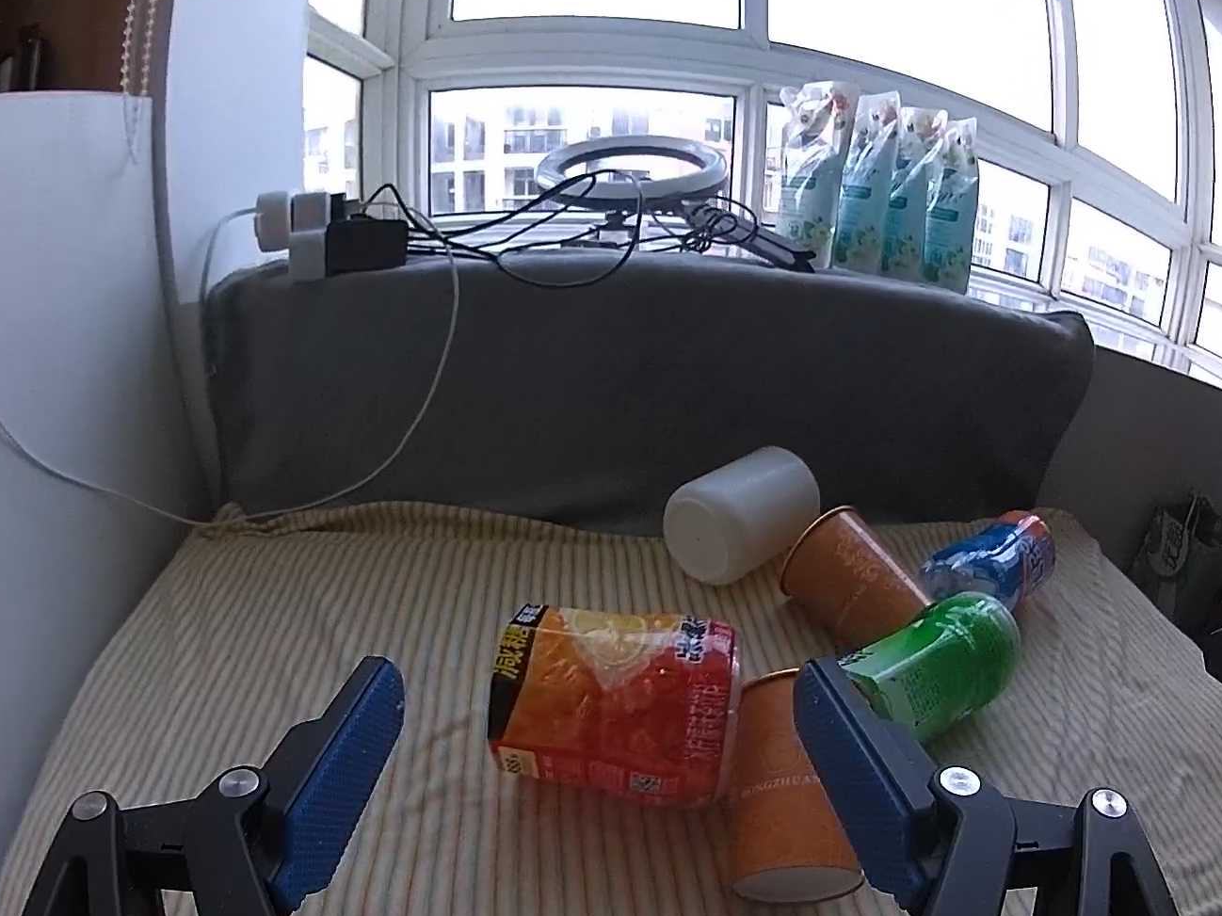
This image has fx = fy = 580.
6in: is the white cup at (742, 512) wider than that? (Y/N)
N
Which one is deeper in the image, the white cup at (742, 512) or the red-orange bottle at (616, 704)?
white cup
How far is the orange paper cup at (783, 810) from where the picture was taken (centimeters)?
18.1
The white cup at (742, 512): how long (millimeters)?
113
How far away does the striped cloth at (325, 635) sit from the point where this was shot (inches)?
12.8
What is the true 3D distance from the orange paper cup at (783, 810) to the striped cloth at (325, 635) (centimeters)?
27.8
